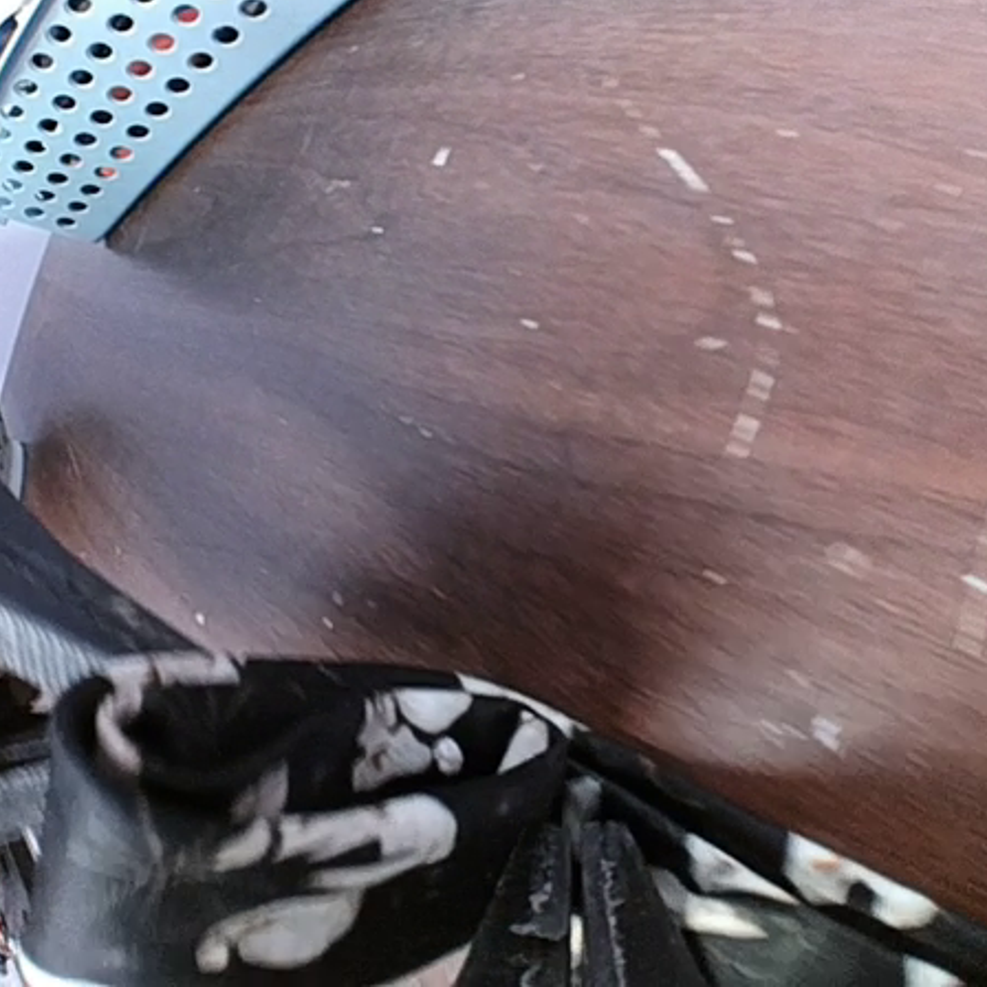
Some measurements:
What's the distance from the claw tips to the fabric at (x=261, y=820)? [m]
Approximately 0.047 metres
